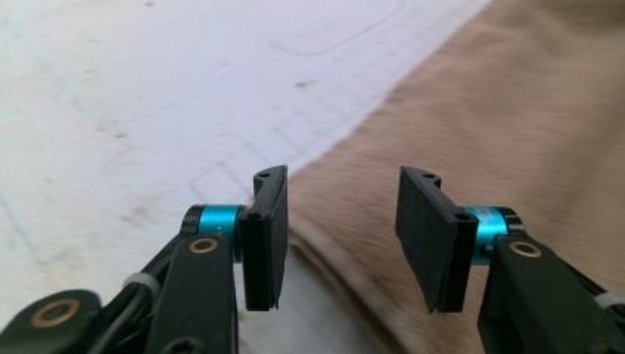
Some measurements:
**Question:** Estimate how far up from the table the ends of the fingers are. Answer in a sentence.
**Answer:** The drop is 4.8 cm.

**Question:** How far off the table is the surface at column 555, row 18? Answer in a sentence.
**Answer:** Its height is 1.6 cm.

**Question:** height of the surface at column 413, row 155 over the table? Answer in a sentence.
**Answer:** Its height is 0.0 cm.

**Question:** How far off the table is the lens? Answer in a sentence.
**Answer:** It's 14.2 cm up.

